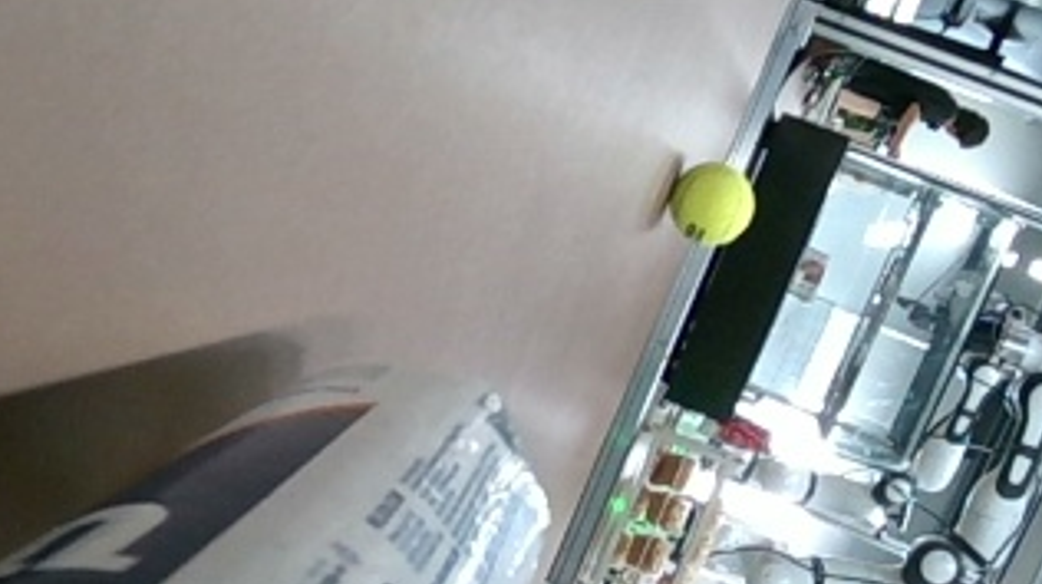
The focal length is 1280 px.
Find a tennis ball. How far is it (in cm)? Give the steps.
Pixel: (707, 202)
Opposite edges: (684, 232), (740, 176)
Span in the image = sqrt((740 - 684)^2 + (232 - 176)^2) = 79 px
Actual span ≈ 6.2 cm
Depth = focal length * actual span / span in the image = 1280 * 6.2 / 79 = 100.5 cm
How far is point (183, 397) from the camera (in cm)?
26.0
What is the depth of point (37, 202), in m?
0.183
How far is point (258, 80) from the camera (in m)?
0.234
